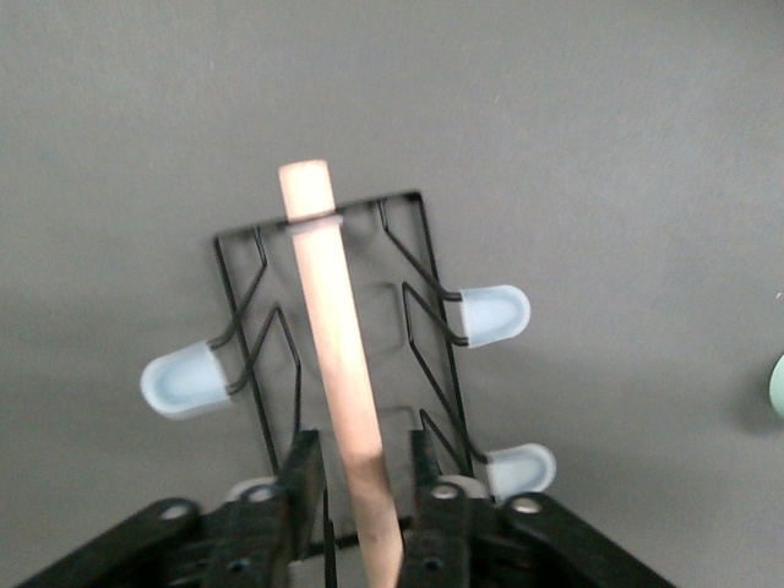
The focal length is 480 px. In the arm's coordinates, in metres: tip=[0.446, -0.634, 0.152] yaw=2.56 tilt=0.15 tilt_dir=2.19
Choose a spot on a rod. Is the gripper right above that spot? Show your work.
Rod: pixel (363, 472)
Where the gripper would land: (366, 478)
Error right in the picture ≈ -0.002 m
Error up in the picture ≈ 0.008 m
Picture right, in the arm's axes = (cos(yaw), sin(yaw)) = (cos(2.56), sin(2.56)) = (-0.836, 0.549)
Picture up, in the arm's axes = (-sin(yaw), cos(yaw)) = (-0.549, -0.836)
Move = error right × picture right + error up × picture up = -0.002 × (-0.836, 0.549) + 0.008 × (-0.549, -0.836) = (-0.003, -0.008) m
Goal = tip + move = (0.446, -0.634) + (-0.003, -0.008) = (0.443, -0.642) m
Length of the move = √((-0.003)² + (-0.008)²) = 0.009 m
Lined up (within 0.02 m)? 0.009 < 0.02, so yes
